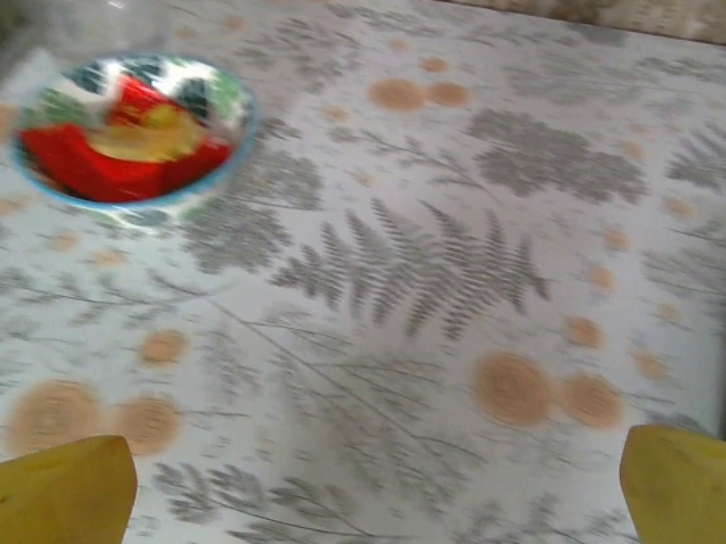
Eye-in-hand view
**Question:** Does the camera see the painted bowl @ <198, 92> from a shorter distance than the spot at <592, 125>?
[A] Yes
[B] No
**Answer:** [A]

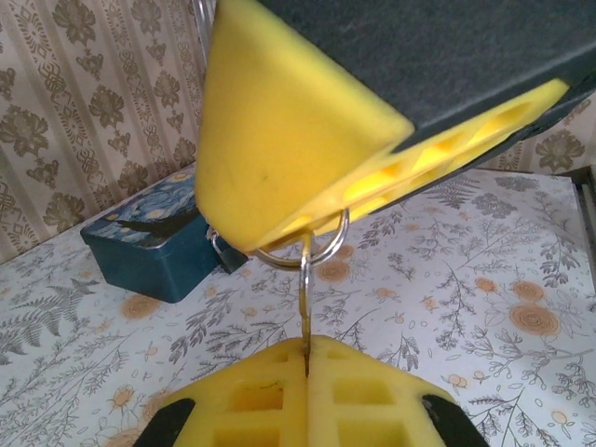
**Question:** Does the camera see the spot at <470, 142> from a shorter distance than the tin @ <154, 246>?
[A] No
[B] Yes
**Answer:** [B]

